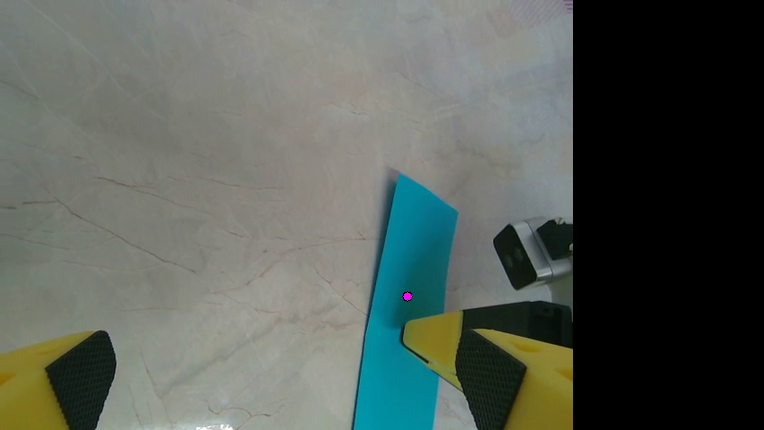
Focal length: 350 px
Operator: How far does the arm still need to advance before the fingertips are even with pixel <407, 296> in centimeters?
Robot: About 13.2 cm along the axis.
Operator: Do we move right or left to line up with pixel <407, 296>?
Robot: Pixel <407, 296>? right.
